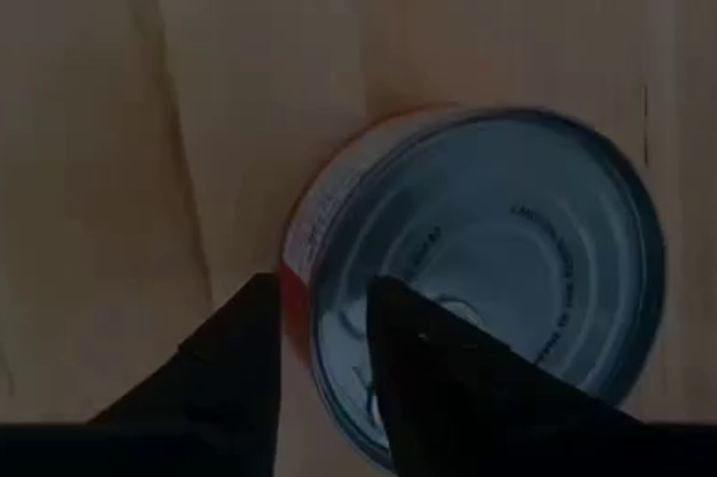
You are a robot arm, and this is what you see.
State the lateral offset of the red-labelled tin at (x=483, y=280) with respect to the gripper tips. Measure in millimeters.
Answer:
35 mm right
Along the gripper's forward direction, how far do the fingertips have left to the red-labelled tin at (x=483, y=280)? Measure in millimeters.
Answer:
20 mm
